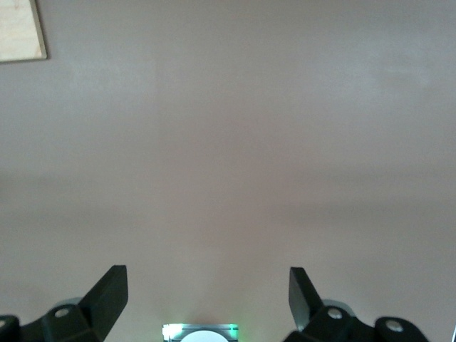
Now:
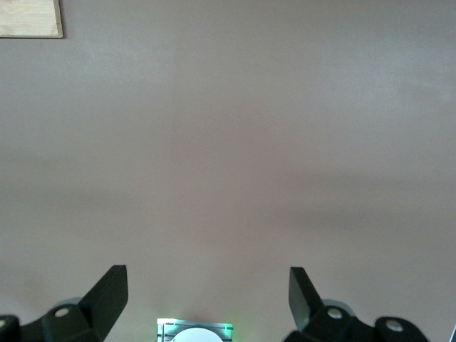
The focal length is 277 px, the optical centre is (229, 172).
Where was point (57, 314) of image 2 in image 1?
on the gripper
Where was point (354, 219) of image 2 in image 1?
[347, 209]
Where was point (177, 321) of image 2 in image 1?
[182, 326]
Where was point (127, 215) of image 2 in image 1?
[123, 224]
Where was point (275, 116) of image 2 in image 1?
[258, 115]
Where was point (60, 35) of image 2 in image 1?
[44, 56]
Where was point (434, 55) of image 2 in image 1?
[408, 42]
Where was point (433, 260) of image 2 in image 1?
[430, 244]
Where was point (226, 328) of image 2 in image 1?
[231, 328]
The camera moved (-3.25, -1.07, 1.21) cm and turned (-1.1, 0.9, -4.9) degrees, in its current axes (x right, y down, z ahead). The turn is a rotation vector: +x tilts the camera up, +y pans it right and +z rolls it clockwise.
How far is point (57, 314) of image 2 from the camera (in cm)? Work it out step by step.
Same point in image 1: it moves with the camera, so can't triangulate
Depth ≈ 10.7 cm
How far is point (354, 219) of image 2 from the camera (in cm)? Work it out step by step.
Same point in image 1: (347, 209)
Lens distortion: small
With the camera's turn undone = (347, 209) rotated by (1.1, -0.9, 4.9) degrees = (338, 213)
Shift in x = 338 − 354 = -16 px
Pixels from centre = 338 − 229 = 109 px
Depth = (focal length × move right − pixels from centre × move ahead) ÷ shift = (277 × (-3.25) − 109 × 1.21) ÷ (-16) = (-900.25 − 131.89) ÷ (-16) = -1032.14 ÷ (-16) = 64.5 cm
